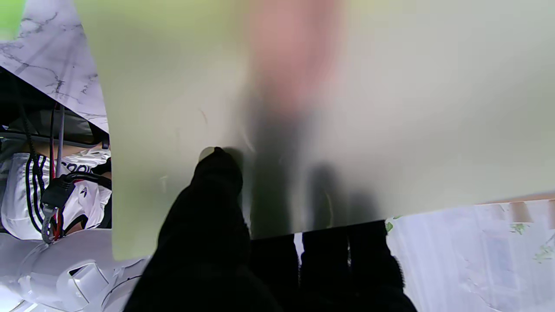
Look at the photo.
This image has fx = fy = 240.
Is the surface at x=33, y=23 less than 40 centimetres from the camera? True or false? True
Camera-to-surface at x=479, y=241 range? About 49.5 centimetres
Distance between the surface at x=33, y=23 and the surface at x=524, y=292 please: About 79.9 centimetres
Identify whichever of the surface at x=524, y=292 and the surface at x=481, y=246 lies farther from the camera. The surface at x=481, y=246
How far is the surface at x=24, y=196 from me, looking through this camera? About 82.6 centimetres
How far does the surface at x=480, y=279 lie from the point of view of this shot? About 48.9 centimetres
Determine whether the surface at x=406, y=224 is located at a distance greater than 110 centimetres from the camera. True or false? False
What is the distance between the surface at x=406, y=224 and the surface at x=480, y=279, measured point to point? About 18.6 centimetres
